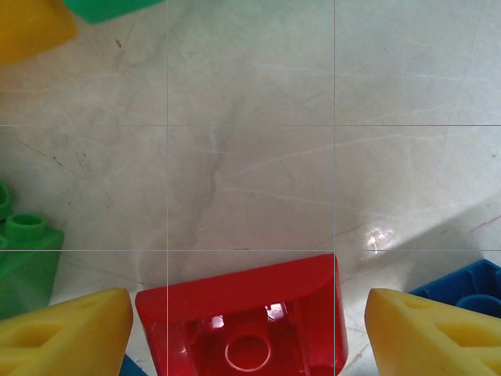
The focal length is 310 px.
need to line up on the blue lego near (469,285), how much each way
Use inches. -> Translate 2.8 inches to the right and 0.1 inches up.
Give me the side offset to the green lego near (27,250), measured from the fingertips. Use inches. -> 2.3 inches to the left, approximately.
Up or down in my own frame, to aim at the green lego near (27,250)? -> Needs to go up.
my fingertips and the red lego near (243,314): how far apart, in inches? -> The fingertips are 0.3 inches from the red lego near (243,314).
